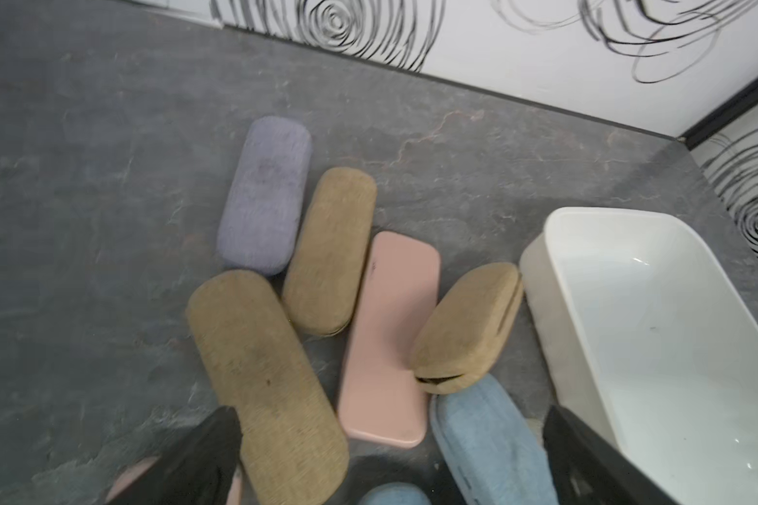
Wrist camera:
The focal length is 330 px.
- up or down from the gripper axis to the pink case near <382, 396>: down
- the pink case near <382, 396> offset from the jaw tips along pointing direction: 103 mm
